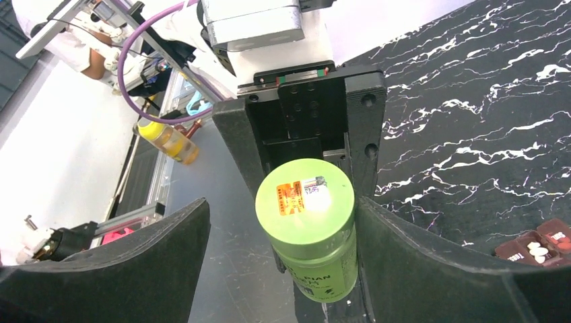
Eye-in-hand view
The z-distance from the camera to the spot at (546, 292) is 4 cm.
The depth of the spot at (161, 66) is 123 cm.
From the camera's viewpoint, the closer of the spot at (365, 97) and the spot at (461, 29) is the spot at (365, 97).
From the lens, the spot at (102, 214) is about 227 cm away.
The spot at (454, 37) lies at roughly 62 cm from the camera.
